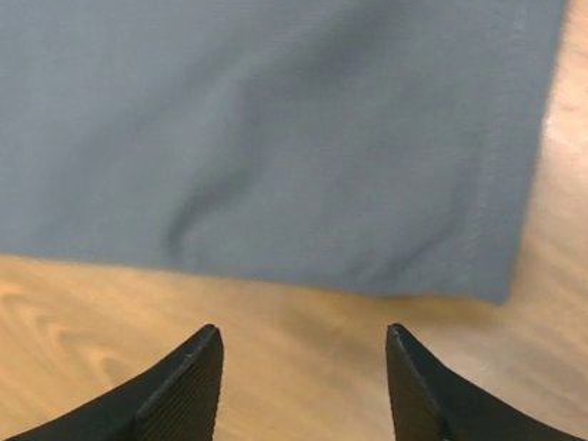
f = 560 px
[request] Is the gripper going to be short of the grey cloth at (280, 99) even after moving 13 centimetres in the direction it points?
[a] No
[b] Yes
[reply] a
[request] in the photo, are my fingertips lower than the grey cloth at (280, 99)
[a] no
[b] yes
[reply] b
